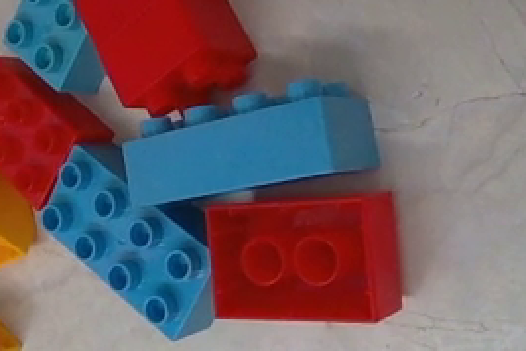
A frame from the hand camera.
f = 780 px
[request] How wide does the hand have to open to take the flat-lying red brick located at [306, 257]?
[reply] 32 mm
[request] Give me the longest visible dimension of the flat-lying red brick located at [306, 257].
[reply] 51 mm
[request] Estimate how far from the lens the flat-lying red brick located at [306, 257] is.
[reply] 203 mm
